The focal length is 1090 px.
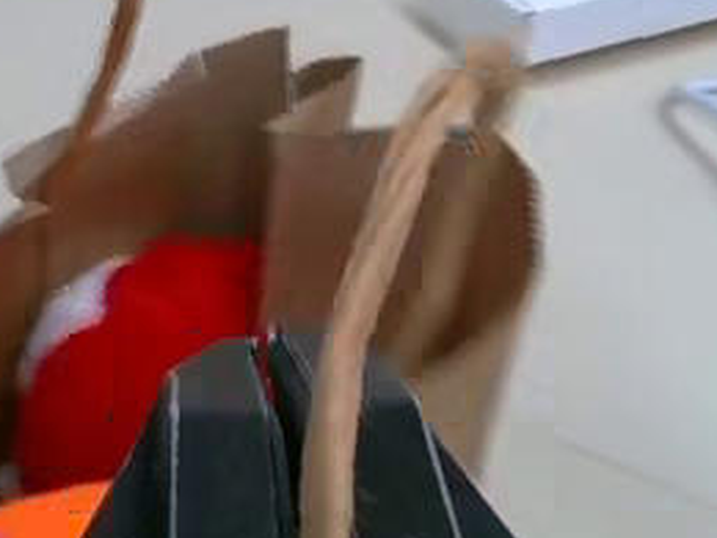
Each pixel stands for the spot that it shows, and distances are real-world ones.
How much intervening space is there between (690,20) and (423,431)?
52.5cm

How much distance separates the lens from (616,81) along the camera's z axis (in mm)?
531

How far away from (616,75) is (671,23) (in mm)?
46

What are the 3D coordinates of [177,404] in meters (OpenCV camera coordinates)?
(-0.013, 0.009, 0.076)

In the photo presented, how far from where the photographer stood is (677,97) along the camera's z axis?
515mm

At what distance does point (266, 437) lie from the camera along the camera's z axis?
2.84 inches

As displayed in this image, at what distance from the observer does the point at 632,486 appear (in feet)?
1.12

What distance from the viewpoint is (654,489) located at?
34.2 cm

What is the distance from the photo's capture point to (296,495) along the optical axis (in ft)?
0.23

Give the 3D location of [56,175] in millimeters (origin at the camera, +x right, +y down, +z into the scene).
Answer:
(-73, -23, 255)

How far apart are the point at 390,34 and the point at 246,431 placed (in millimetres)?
515

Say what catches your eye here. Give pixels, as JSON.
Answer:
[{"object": "red toy", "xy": [147, 360]}]

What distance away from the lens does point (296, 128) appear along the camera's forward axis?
0.26 m

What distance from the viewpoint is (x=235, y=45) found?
0.28 metres
